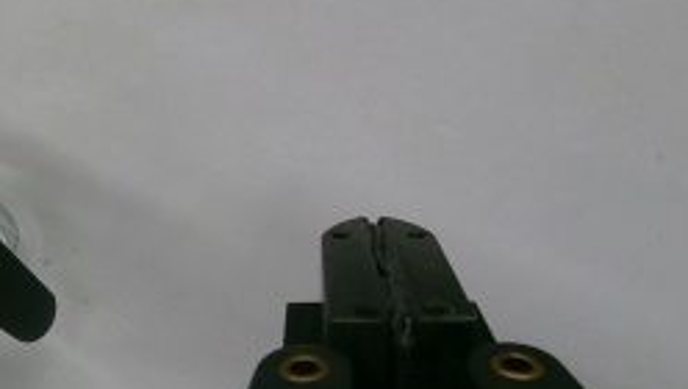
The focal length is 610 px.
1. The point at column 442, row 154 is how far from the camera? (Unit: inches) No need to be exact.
around 9 inches
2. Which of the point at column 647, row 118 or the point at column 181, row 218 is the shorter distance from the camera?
the point at column 181, row 218
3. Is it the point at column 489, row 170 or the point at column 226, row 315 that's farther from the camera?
the point at column 489, row 170
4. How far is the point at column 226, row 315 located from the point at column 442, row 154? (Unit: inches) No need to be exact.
around 4 inches
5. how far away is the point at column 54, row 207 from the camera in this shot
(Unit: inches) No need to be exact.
around 8 inches
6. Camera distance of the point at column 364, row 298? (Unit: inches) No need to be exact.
around 3 inches
